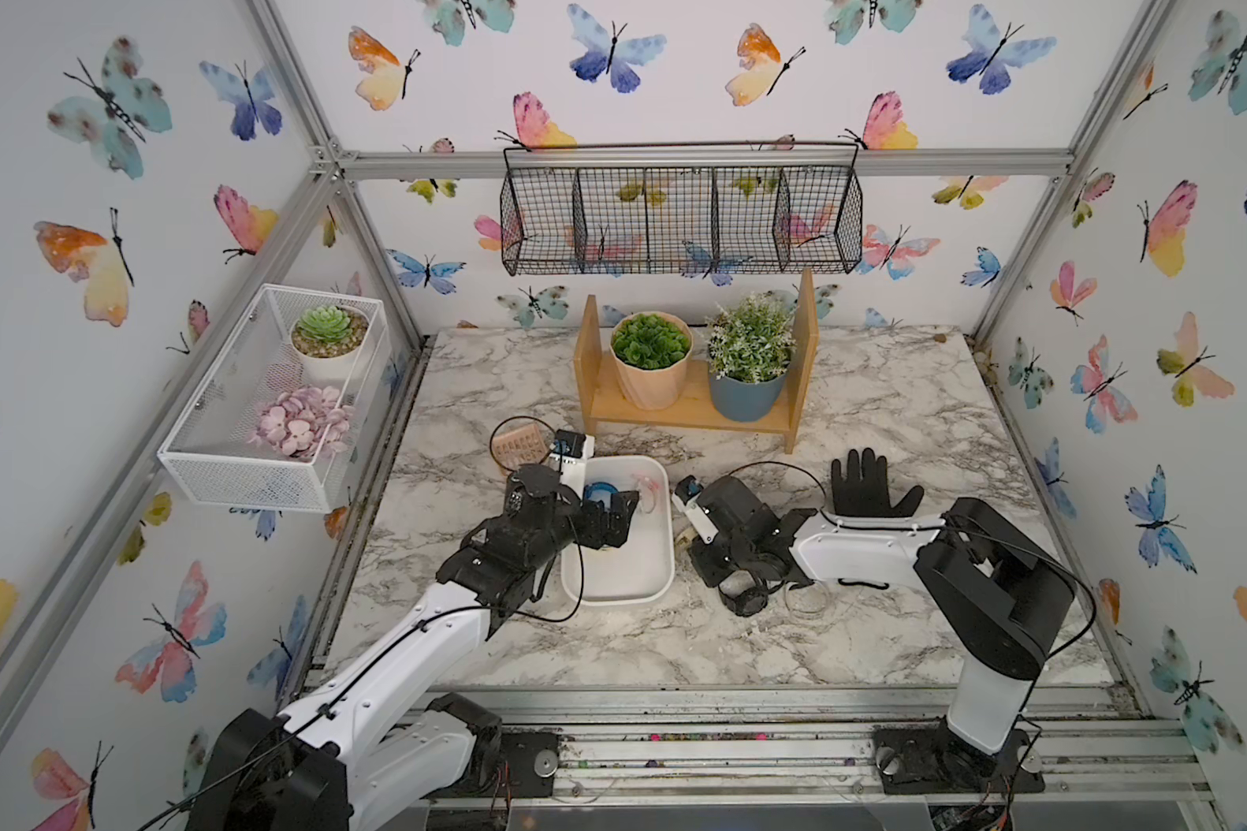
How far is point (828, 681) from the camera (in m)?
0.823
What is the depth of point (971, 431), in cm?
108.2
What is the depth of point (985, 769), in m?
0.648
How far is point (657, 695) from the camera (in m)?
0.826
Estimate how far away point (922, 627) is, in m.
0.868
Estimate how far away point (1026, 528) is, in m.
0.961
